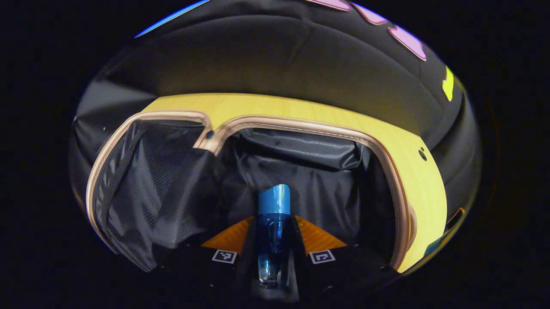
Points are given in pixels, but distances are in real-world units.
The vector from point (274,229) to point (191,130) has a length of 19.0 centimeters.
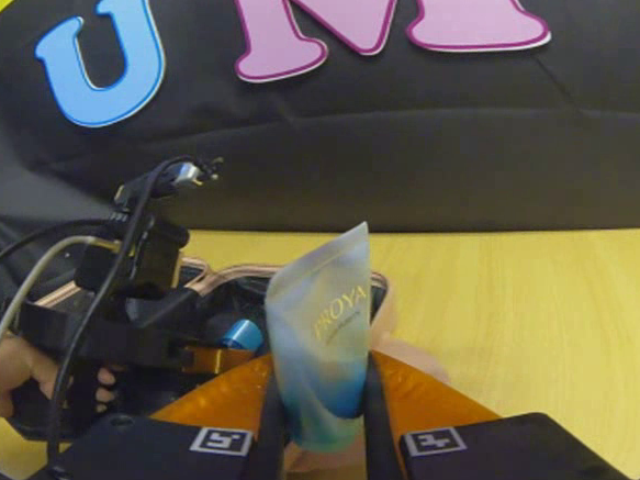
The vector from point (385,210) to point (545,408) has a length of 34.8 centimeters.
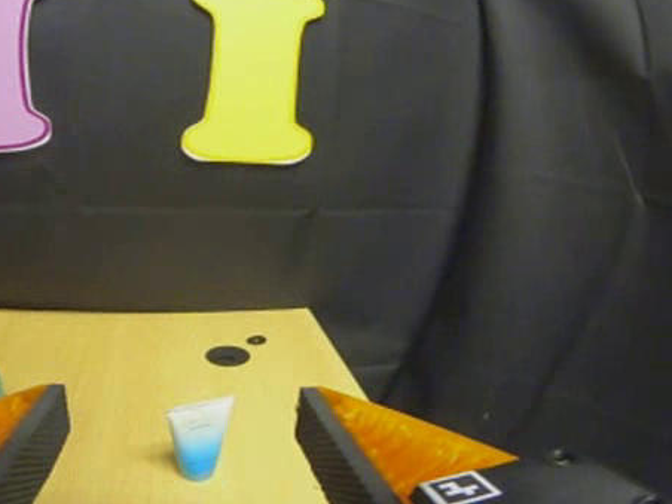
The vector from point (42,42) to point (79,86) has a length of 8.1 centimeters.
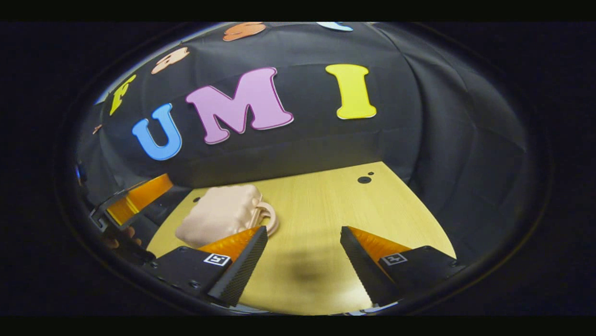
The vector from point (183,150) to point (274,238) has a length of 56.9 centimeters.
